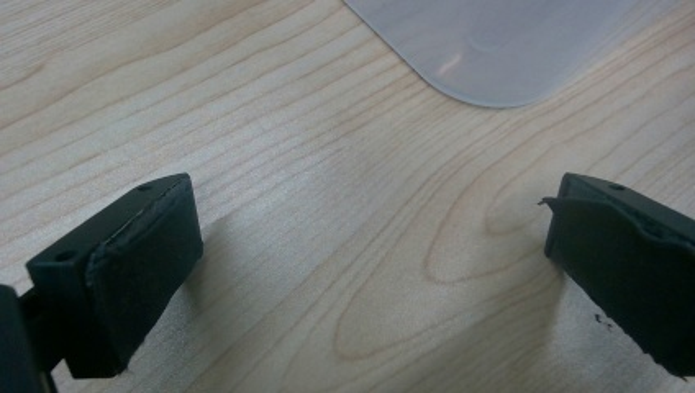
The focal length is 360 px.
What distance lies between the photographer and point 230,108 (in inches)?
4.51

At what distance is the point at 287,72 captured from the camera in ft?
0.393

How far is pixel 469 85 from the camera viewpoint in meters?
0.118

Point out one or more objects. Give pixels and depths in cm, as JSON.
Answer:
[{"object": "box", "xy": [500, 49], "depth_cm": 12.4}]

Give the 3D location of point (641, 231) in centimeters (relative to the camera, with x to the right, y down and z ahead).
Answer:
(5.2, 0.6, 6.3)

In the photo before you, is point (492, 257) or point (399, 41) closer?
point (492, 257)

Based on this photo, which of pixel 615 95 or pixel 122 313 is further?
pixel 615 95

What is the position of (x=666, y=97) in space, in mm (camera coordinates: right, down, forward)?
(108, -34, 120)

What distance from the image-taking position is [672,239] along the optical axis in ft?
0.192

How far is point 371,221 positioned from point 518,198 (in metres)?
0.045

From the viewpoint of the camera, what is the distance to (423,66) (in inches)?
4.76

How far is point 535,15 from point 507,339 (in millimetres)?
114

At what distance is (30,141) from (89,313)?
0.087 meters

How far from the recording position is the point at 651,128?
0.378 feet

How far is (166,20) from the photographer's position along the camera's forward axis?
12.8 centimetres

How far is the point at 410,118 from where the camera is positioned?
0.114m

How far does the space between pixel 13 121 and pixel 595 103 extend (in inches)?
7.42

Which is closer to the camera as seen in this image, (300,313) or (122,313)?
(122,313)
